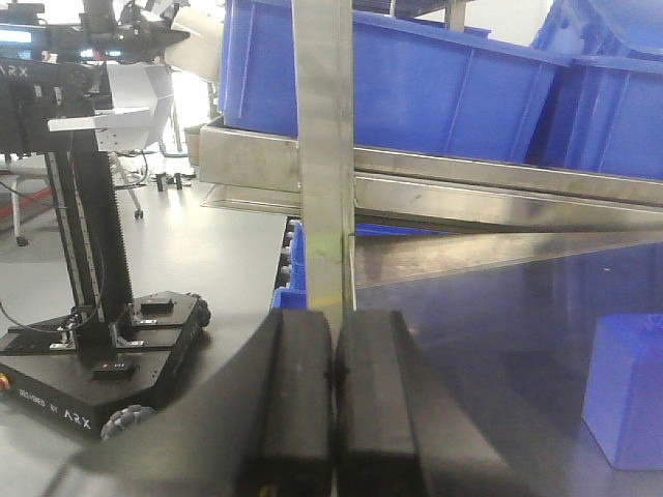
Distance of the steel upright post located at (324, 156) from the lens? 557 millimetres.
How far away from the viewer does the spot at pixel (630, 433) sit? 258 millimetres.
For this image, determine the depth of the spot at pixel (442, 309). 431 millimetres.
